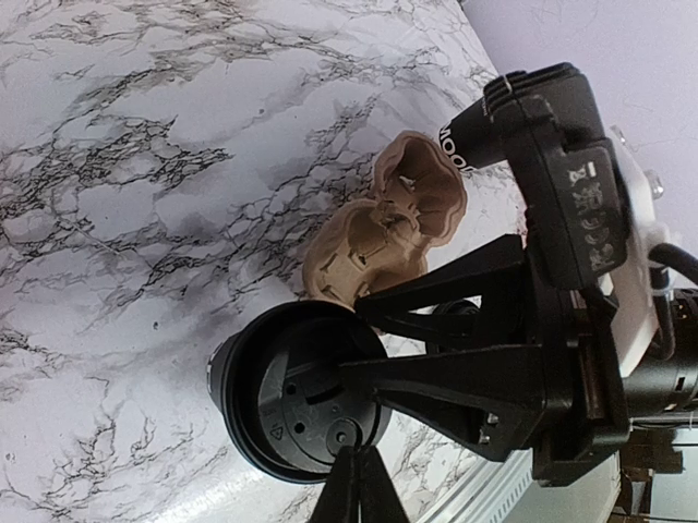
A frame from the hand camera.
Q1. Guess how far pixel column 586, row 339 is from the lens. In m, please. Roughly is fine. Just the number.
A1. 0.11

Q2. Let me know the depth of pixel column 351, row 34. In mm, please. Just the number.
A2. 389

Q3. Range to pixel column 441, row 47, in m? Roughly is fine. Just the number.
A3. 0.50

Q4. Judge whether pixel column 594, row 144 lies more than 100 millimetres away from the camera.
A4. no

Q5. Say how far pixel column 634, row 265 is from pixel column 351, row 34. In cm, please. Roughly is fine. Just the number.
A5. 43

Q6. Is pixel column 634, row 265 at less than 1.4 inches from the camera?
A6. no

